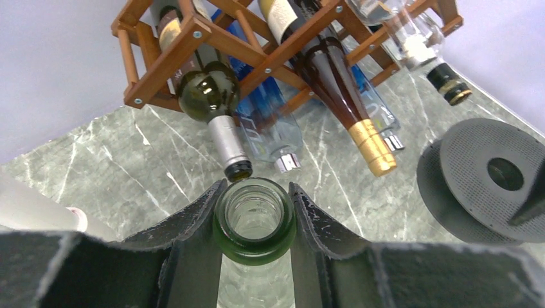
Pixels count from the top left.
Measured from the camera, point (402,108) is 0.534 meters away.
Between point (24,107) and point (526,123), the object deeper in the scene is point (526,123).
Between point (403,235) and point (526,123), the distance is 0.410 meters.
